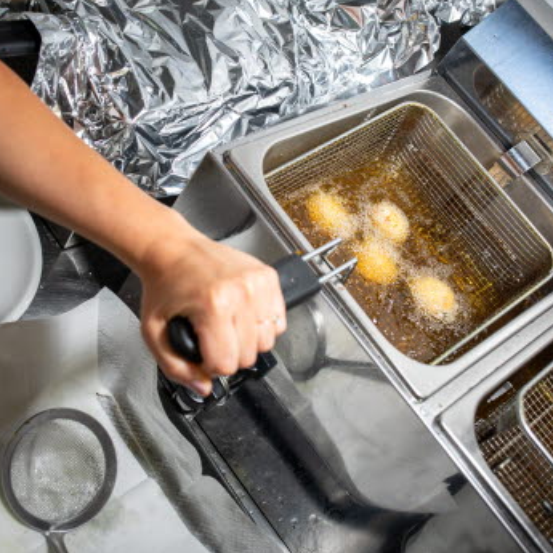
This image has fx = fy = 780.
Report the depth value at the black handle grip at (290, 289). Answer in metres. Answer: 0.551 m
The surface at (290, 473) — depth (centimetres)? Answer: 80.0 cm
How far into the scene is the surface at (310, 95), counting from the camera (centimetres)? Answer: 85.7 cm
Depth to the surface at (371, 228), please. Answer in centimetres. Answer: 76.4 cm
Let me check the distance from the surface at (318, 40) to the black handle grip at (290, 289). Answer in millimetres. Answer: 416 mm
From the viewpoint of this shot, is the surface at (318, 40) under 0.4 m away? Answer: Nope
